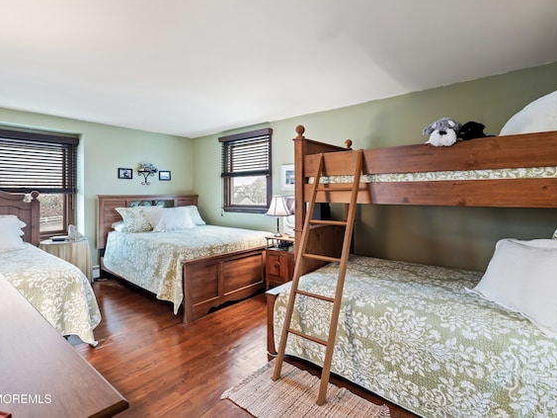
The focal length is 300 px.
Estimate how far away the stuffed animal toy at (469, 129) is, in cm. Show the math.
Endpoints: (456, 132), (485, 127)
Physical size ≈ 18.0 cm
Size in the image = √((485 - 456)² + (132 - 127)²) = 29 px
Distance from the camera = focal length × physical size / size in the image = 300 × 18.0 / 29 = 186.2 cm
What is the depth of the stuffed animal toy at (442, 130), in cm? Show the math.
Endpoints: (423, 130), (459, 130)
Physical size ≈ 22.8 cm
Size in the image = 459 - 423 = 36 px
Distance from the camera = focal length × physical size / size in the image = 300 × 22.8 / 36 = 190.0 cm
